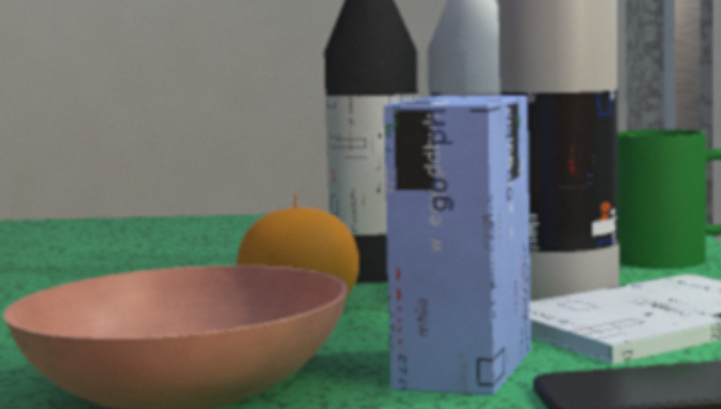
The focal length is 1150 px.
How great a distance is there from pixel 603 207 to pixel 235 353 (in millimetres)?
341

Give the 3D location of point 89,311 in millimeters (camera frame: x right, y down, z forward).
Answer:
(-158, 62, 713)

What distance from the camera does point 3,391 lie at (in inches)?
27.04

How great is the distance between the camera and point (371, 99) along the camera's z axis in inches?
36.05

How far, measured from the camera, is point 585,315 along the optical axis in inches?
29.32

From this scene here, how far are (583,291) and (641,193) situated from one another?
0.511 ft

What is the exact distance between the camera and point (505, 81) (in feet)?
2.72

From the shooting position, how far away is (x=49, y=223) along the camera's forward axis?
1.34 metres

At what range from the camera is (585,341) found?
2.287ft

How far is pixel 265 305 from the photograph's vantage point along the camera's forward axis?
2.394 ft

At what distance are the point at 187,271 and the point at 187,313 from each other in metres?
0.03

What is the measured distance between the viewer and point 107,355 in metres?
0.58

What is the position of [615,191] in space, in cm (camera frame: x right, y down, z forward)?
(18.7, -0.9, 83.2)

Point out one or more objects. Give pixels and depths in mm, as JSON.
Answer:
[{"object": "bowl", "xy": [177, 307], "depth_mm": 738}, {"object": "bottle", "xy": [361, 89], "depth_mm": 916}, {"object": "mug", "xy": [669, 197], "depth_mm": 931}, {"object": "book", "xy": [659, 315], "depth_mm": 734}]
